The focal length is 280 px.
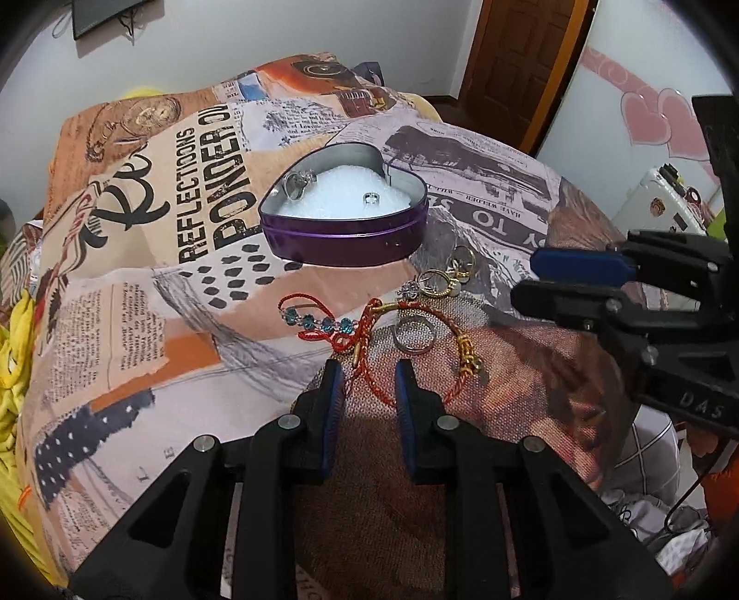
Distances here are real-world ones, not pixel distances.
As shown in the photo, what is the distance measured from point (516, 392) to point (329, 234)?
126 millimetres

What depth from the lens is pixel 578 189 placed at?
0.256 metres

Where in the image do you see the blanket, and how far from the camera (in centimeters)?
(184, 258), 16.7 centimeters

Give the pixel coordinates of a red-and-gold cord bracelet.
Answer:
(457,350)

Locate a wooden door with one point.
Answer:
(517, 64)

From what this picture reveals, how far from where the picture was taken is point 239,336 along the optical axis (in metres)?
0.129

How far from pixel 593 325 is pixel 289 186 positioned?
0.183 metres

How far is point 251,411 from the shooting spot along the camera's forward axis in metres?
0.099

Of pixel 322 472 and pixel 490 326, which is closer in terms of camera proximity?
pixel 322 472

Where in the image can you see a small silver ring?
[370, 198]

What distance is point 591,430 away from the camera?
10.4 centimetres

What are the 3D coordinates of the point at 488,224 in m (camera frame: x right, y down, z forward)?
(0.085, -0.053, 0.187)

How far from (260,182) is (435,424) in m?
0.224

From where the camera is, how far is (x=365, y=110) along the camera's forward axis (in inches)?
14.00

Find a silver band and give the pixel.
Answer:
(413, 334)

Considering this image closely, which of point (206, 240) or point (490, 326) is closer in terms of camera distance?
point (490, 326)

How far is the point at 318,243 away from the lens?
0.504 ft

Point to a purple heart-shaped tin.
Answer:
(344,240)

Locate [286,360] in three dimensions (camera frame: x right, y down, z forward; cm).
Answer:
(-3.9, 2.9, 12.6)

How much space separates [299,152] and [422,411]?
0.248 m

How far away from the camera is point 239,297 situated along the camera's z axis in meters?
0.152

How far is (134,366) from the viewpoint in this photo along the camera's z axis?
9.5 centimetres
